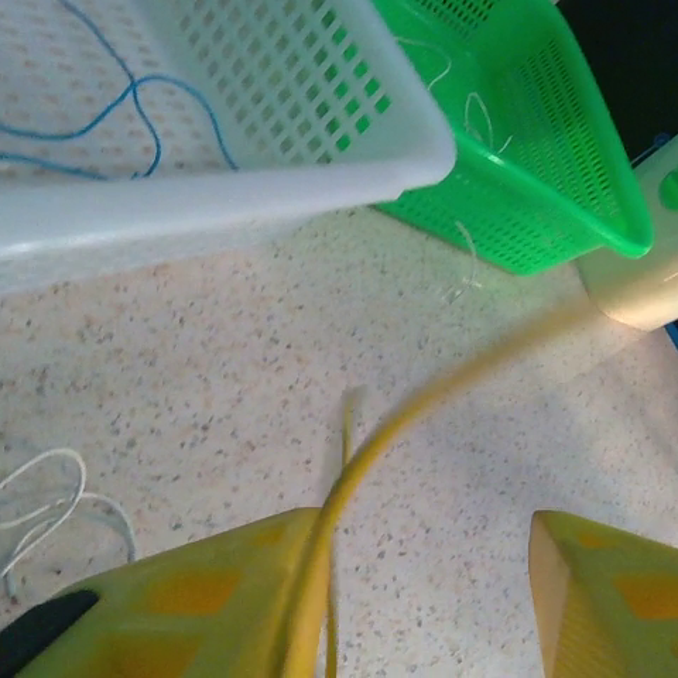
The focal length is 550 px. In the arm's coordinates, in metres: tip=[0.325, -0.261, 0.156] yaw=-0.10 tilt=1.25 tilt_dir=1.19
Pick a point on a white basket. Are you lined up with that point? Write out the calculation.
White basket: pixel (331, 123)
Spot straight below the gripper: (151, 648)
Offset right in the image: about -0.005 m, ignoring height (the point only appears right of the landing spot because of the viewpoint)
Offset up in the image: about 0.223 m
Image right, in the arm's axes = (cos(yaw), sin(yaw)) = (cos(-0.10), sin(-0.10)) = (0.995, -0.100)
Image up, in the arm's axes = (-sin(yaw), cos(yaw)) = (0.100, 0.995)
Move = offset right * image right + offset up * image up = -0.005 * (0.995, -0.100) + 0.223 * (0.100, 0.995) = (0.017, 0.222) m
Goal = tip + move = (0.325, -0.261) + (0.017, 0.222) = (0.342, -0.039) m
Length of the move = sqrt(0.017^2 + 0.222^2) = 0.223 m
Lined up (within 0.02 m)? 0.223 >= 0.02, so no
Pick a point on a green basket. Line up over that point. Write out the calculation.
Green basket: pixel (541, 201)
Spot straight below the gripper: (151, 648)
Offset right in the image: about 0.121 m
Offset up in the image: about 0.237 m
Image right, in the arm's axes = (cos(yaw), sin(yaw)) = (cos(-0.10), sin(-0.10)) = (0.995, -0.100)
Image up, in the arm's axes = (-sin(yaw), cos(yaw)) = (0.100, 0.995)
Move = offset right * image right + offset up * image up = 0.121 * (0.995, -0.100) + 0.237 * (0.100, 0.995) = (0.144, 0.224) m
Goal = tip + move = (0.325, -0.261) + (0.144, 0.224) = (0.469, -0.037) m
Length of the move = sqrt(0.144^2 + 0.224^2) = 0.266 m
Already lined up (within 0.02 m)? 0.266 >= 0.02, so no
